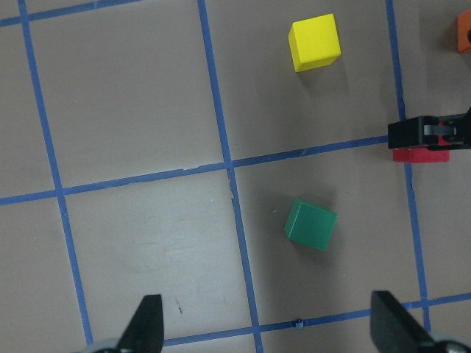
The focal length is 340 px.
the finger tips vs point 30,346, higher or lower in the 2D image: Higher
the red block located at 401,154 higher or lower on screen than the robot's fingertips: Higher
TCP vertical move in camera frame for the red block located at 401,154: Up
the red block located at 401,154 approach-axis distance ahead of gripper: 28.9cm
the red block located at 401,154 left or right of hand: Right
